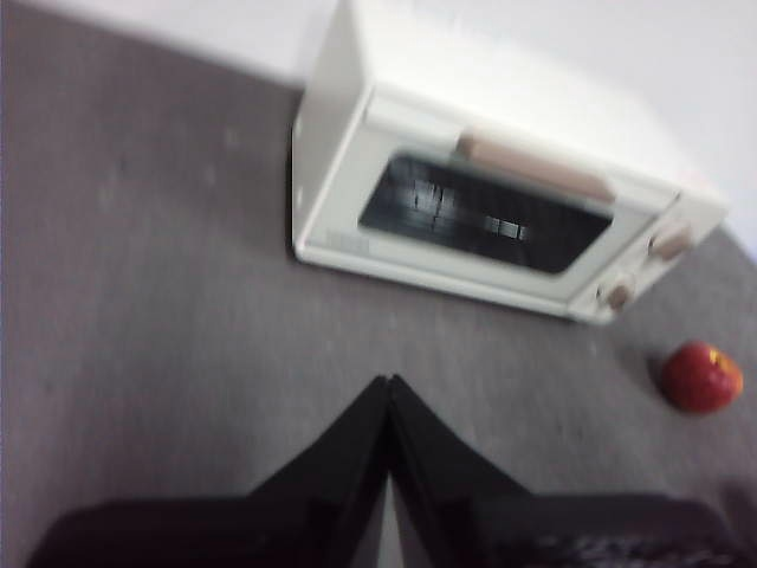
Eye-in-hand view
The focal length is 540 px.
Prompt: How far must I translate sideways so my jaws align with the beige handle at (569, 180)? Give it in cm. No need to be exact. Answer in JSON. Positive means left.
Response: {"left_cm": -14}

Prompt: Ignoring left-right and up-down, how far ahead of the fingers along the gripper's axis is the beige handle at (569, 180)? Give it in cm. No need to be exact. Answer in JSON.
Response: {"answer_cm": 32}

